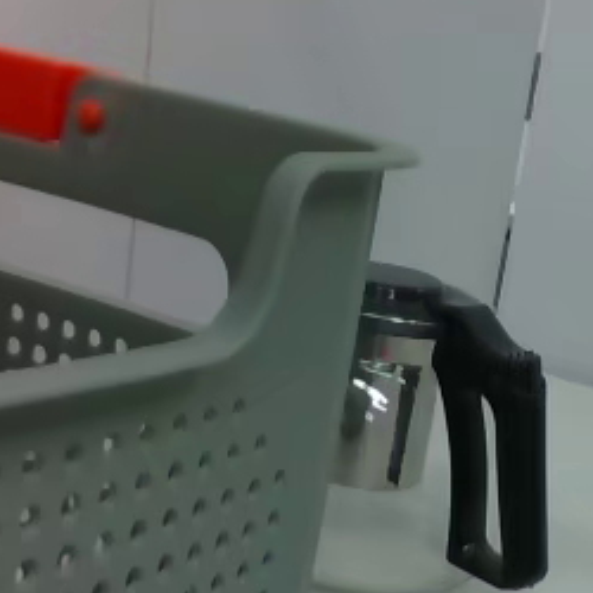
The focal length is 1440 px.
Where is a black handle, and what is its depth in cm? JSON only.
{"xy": [480, 361], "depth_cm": 53.3}
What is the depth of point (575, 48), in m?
0.932
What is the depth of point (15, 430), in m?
0.243
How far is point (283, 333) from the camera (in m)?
0.310
